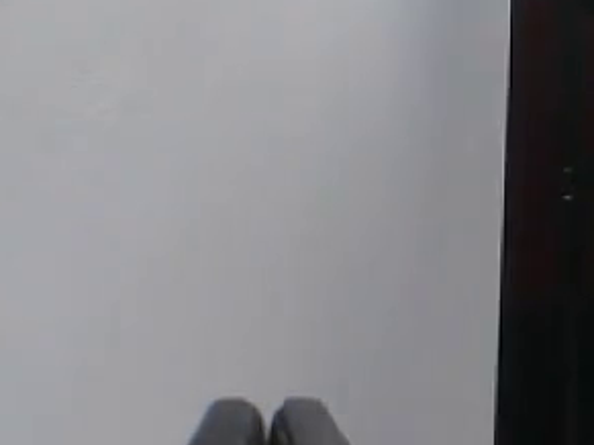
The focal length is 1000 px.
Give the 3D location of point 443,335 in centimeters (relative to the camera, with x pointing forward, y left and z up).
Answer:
(76.1, -11.0, -8.5)

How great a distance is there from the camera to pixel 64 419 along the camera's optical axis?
0.702 meters

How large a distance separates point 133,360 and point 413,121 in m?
0.265

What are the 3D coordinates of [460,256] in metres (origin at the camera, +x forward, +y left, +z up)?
(0.757, -0.121, -0.025)

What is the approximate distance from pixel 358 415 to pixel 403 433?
0.039 m

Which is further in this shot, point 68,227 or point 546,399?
point 546,399

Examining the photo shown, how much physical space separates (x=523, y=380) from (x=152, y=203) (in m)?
0.327

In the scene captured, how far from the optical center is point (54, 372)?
695mm

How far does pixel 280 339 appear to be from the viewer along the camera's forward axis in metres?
0.731

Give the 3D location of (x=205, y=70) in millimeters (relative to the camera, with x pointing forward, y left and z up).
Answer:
(697, 64, 106)

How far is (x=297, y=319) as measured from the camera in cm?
73.2

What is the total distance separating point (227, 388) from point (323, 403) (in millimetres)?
73

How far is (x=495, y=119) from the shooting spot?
751 mm

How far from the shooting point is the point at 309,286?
2.400 feet

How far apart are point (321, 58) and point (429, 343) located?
22.7 centimetres

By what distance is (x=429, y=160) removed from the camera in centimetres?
74.3

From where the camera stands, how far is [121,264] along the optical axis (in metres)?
0.697

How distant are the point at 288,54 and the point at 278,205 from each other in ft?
0.350

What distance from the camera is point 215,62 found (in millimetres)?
698
